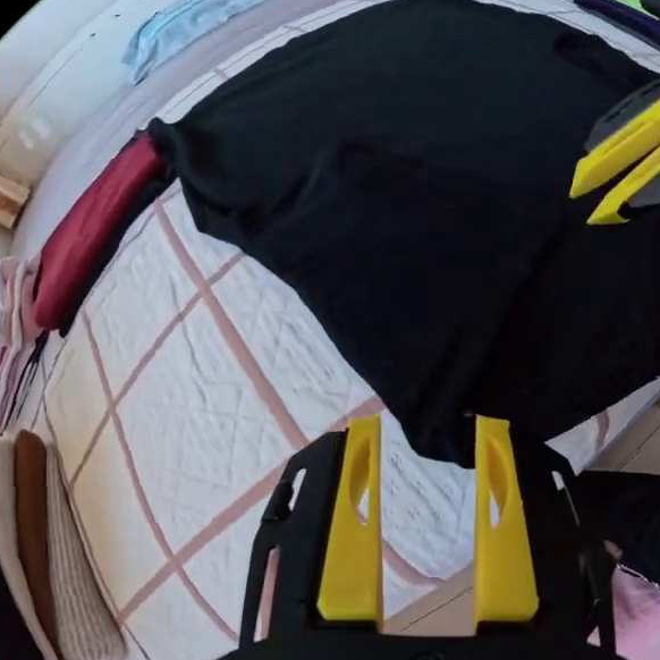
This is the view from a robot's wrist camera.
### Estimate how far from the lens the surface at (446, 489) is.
approximately 192 millimeters

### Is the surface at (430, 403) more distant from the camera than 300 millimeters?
no

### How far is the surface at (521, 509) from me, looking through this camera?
approximately 63 millimeters

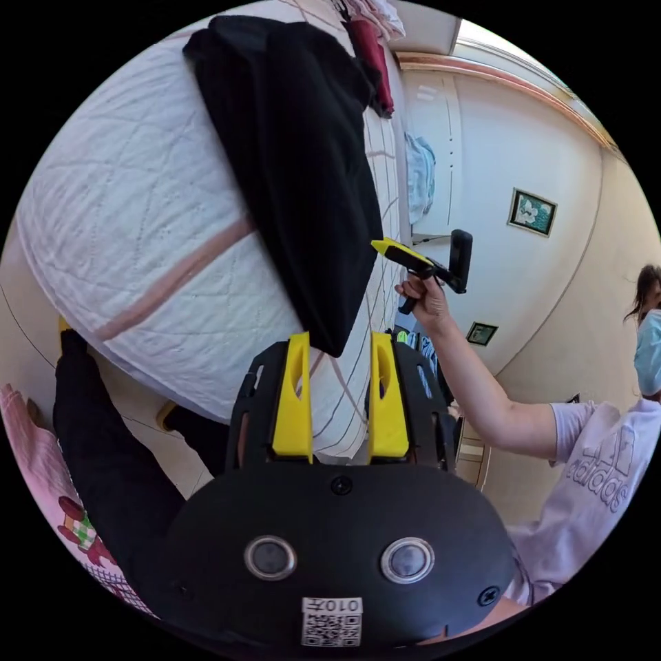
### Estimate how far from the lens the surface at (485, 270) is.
approximately 1846 millimeters

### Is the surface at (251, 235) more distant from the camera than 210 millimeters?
no

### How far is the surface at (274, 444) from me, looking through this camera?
approximately 64 millimeters

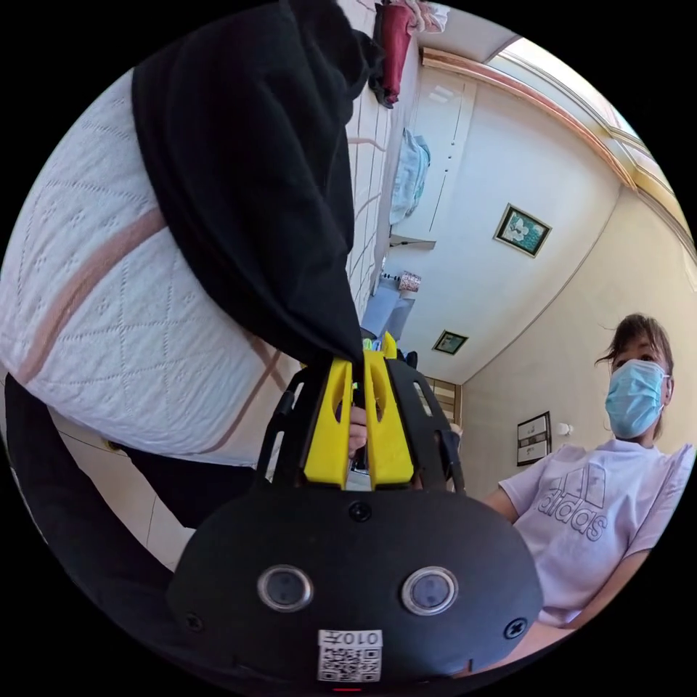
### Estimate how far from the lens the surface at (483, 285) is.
approximately 2091 millimeters

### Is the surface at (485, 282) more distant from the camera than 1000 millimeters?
yes

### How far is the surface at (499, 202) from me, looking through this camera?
approximately 1263 millimeters

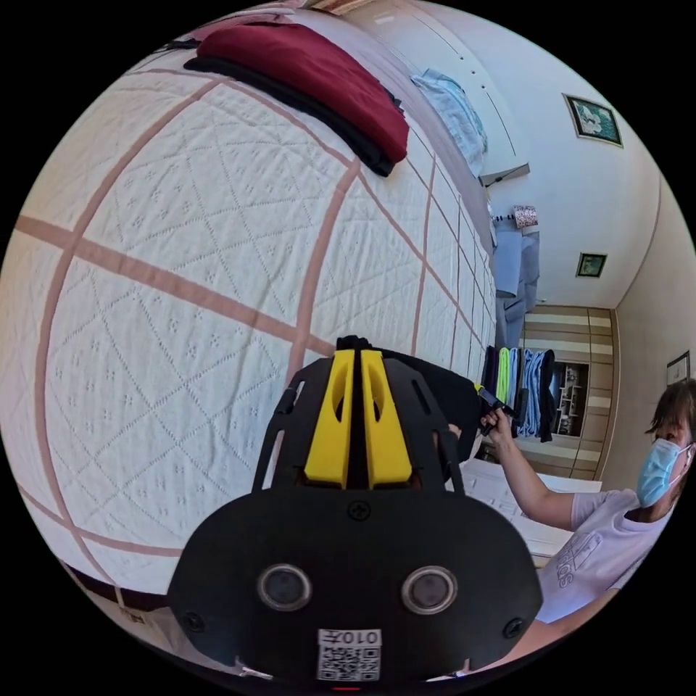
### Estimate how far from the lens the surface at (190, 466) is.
approximately 96 millimeters

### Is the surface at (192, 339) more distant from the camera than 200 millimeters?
no

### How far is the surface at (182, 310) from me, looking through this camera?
approximately 96 millimeters

